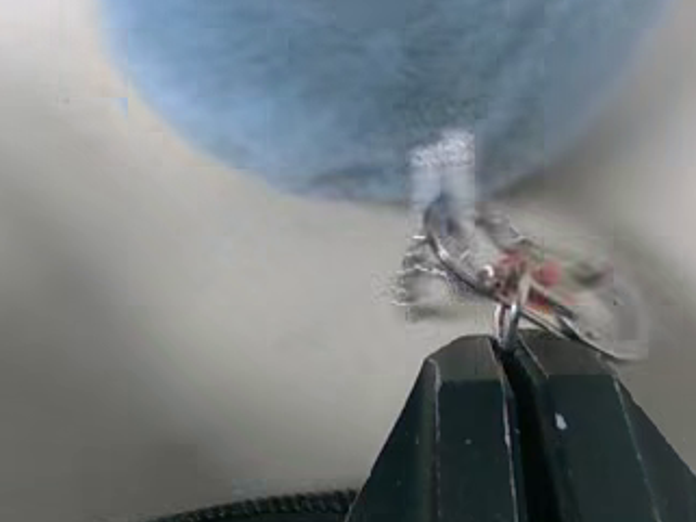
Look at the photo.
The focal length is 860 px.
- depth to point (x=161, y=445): 119 millimeters.
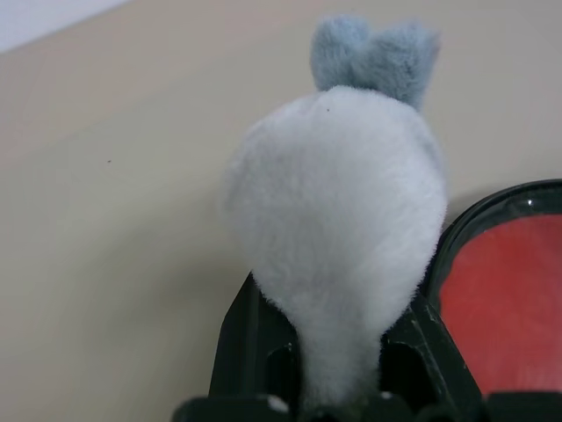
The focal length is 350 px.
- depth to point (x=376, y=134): 63 millimeters.
